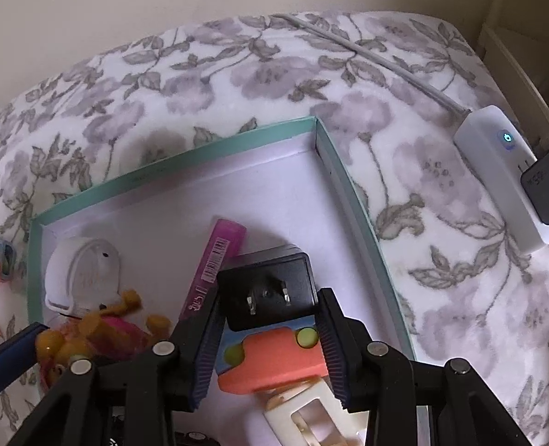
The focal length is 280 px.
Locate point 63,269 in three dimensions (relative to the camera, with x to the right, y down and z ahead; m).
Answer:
(-0.113, 0.025, 0.121)

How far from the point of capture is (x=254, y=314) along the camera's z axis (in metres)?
0.10

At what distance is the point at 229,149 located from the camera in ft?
0.58

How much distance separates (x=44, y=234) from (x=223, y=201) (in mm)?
155

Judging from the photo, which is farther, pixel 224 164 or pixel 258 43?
pixel 258 43

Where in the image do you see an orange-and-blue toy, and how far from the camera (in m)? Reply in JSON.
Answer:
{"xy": [272, 362], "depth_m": 0.128}

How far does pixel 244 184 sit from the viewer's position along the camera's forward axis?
0.620ft

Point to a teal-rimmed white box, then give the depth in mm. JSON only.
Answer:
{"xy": [169, 163], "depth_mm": 173}

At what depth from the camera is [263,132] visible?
0.17m

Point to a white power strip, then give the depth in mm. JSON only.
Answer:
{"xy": [502, 168], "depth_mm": 153}

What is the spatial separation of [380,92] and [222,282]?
0.668ft

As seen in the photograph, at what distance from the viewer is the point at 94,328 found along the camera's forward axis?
9.6 cm

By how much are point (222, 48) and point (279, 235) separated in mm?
212

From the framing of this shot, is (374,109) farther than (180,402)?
Yes

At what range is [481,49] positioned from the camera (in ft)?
0.96

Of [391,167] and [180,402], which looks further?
[391,167]

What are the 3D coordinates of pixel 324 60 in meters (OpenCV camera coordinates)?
(0.048, -0.151, 0.232)

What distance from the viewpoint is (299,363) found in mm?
126

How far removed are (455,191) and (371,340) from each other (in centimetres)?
14.9

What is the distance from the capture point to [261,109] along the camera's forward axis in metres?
0.21

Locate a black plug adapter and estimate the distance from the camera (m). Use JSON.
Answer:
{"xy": [267, 286], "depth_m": 0.106}
